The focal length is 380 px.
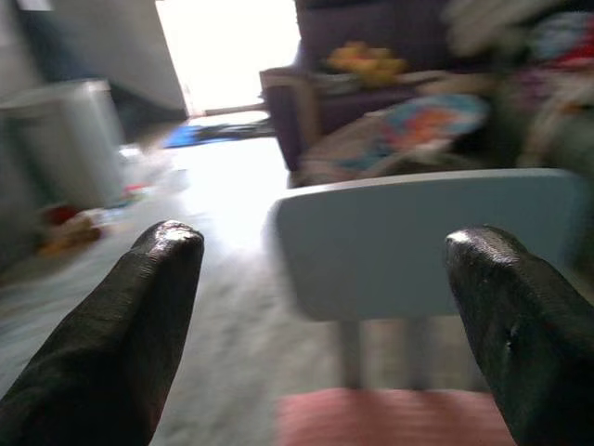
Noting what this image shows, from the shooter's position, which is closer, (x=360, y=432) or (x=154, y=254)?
(x=154, y=254)

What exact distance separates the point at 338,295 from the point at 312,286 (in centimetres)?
3.4

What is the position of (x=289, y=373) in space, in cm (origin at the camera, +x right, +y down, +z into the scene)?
(-2.8, 35.7, 89.6)

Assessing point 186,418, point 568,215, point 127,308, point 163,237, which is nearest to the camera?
point 127,308

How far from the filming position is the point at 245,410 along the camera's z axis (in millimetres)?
845

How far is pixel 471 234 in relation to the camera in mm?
100

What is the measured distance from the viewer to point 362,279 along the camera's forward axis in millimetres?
457

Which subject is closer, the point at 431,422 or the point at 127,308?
the point at 127,308

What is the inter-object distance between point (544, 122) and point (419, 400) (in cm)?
91.6

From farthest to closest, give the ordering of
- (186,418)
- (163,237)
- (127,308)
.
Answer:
(186,418)
(163,237)
(127,308)

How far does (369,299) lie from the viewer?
0.467 metres

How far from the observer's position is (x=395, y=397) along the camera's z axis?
1.613 ft

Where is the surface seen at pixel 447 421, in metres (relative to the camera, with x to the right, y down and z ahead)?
(0.176, 0.238, 0.452)

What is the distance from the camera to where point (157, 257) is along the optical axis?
0.262ft

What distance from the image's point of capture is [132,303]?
0.220 feet

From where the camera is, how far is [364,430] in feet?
1.480

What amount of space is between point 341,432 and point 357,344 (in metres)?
0.108

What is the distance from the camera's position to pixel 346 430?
453 millimetres

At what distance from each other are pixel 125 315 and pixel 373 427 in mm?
466

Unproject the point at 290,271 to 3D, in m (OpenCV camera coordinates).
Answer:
(-0.013, 0.060, 0.460)

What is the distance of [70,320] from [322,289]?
410 millimetres

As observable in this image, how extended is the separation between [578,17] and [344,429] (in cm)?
134.6
